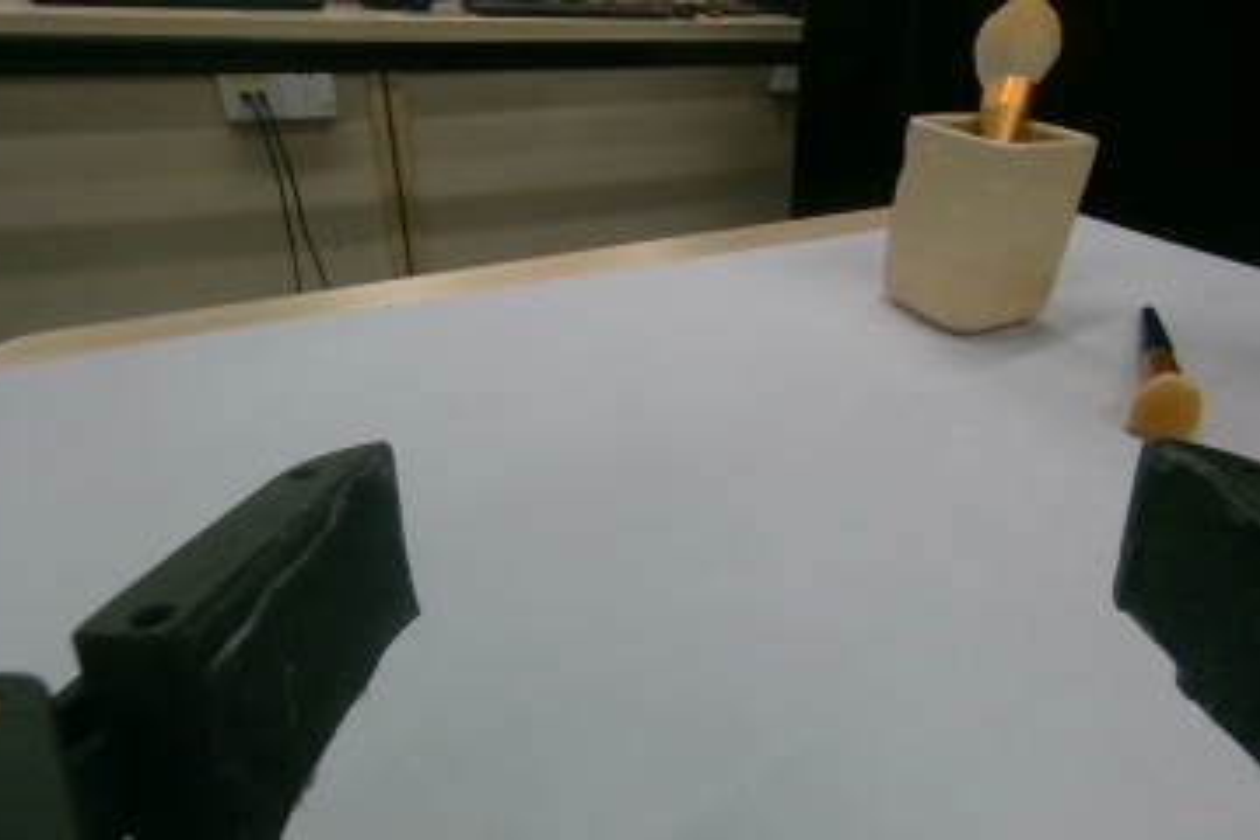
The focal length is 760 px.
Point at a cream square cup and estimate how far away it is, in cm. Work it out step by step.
Position in the image: (988, 190)
Endpoints: (962, 329), (1001, 144)
Apparent span = √((1001 − 962)² + (329 − 144)²) = 189 px
Actual span ≈ 10.0 cm
Distance = focal length × actual span ÷ apparent span = 760 × 10.0 ÷ 189 = 40.2 cm
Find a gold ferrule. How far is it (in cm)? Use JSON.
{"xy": [1009, 92], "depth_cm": 40.9}
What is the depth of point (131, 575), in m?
0.244
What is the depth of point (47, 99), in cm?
109.5
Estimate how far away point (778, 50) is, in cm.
132.0
